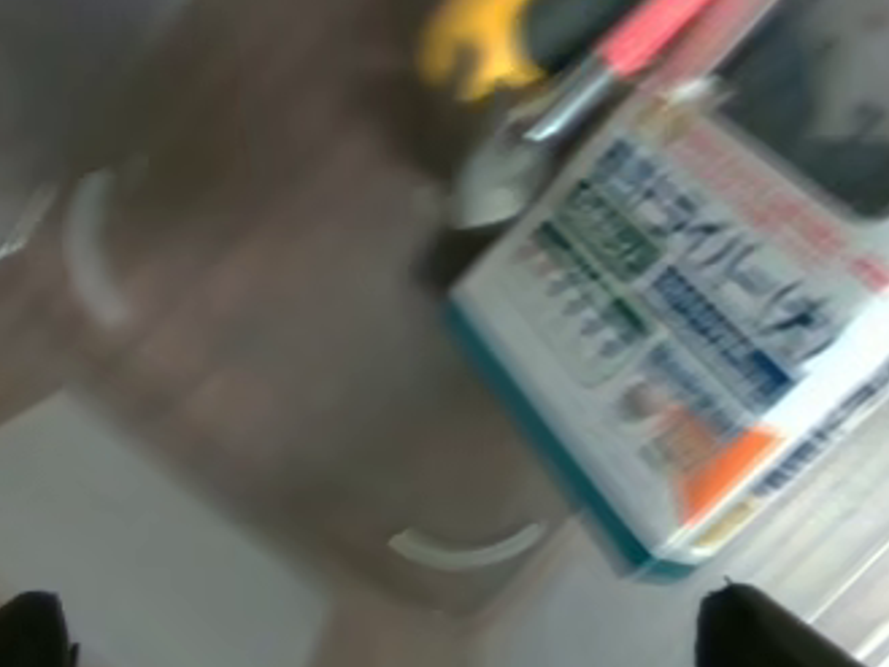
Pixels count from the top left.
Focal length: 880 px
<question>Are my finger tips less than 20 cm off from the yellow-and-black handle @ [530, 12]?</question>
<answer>Yes</answer>
